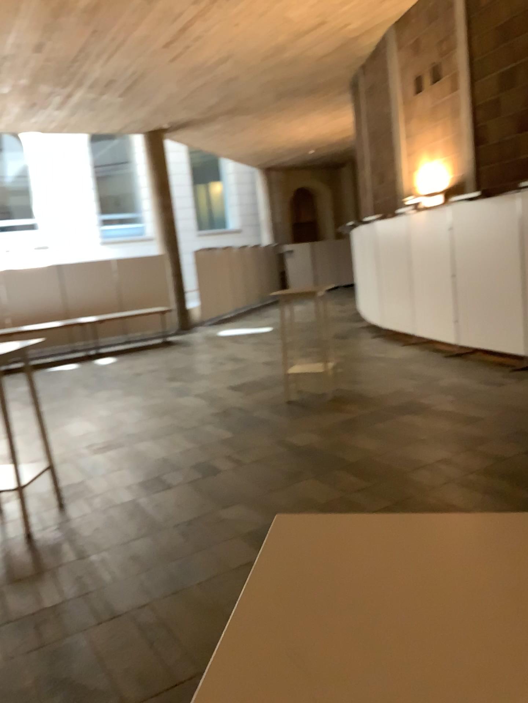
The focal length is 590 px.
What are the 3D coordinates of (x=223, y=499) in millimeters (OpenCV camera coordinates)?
(-268, 1045, 3953)

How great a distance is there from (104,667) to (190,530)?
122 cm

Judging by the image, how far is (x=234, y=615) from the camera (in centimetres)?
66

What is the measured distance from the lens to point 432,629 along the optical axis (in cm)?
60

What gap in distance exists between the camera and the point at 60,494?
423 centimetres

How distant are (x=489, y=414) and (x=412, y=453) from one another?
0.99 m

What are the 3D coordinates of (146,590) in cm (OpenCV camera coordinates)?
(-58, 122, 293)

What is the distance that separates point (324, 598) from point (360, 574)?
7 cm

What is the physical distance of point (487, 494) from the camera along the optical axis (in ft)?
11.6

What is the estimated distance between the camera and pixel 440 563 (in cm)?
72

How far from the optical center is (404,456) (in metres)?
4.27

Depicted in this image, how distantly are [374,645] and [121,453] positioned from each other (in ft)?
15.1

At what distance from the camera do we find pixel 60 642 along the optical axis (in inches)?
101

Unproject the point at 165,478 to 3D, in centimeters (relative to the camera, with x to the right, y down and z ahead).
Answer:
(-73, 100, 439)

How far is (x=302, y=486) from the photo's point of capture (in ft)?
13.1

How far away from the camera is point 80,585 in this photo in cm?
305
